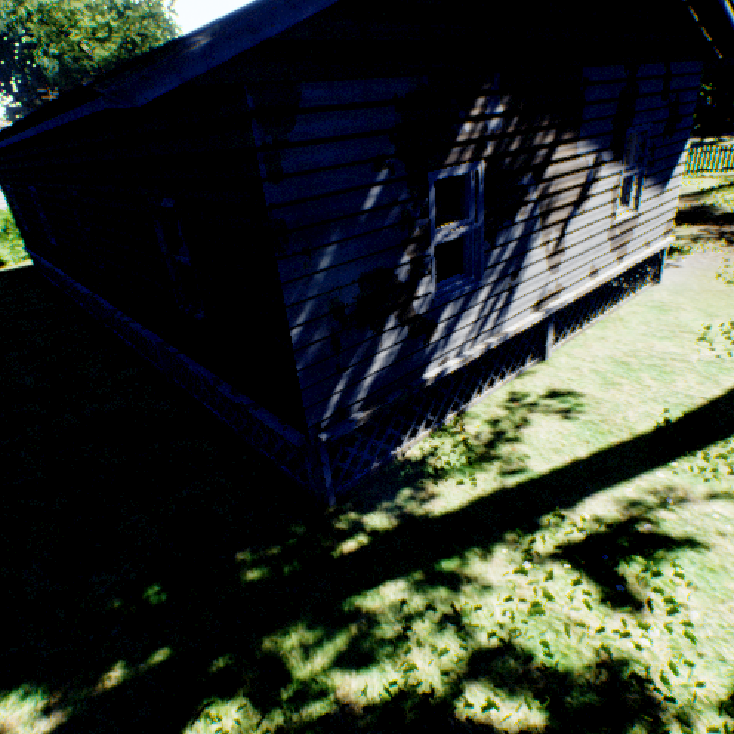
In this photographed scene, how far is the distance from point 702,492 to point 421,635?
366 centimetres

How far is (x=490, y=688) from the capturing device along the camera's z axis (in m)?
3.84

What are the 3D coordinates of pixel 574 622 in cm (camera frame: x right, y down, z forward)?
(184, 226, 427)

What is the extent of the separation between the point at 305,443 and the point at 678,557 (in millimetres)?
3908

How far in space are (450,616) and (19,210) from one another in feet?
66.1

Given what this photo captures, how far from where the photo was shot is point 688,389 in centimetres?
731

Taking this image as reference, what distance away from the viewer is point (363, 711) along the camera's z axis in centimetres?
377

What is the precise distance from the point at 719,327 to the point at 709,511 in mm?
5311

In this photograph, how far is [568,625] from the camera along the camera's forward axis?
424 cm

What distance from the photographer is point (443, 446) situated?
262 inches

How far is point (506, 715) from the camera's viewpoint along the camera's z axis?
359 cm

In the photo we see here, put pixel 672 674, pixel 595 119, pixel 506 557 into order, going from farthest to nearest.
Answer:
pixel 595 119 > pixel 506 557 > pixel 672 674

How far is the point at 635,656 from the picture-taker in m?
3.97

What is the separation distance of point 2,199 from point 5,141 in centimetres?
2875

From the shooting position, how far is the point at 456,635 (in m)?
4.25

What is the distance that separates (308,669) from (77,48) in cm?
8661

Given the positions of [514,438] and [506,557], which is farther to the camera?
[514,438]

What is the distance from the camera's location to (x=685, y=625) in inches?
163

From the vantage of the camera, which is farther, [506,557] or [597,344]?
[597,344]

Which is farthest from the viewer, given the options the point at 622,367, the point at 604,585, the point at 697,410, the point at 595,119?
the point at 622,367

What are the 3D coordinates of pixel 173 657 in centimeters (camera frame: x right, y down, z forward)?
(-176, 264, 429)

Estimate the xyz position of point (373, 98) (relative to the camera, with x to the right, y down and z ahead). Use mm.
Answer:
(62, -2578, 4521)
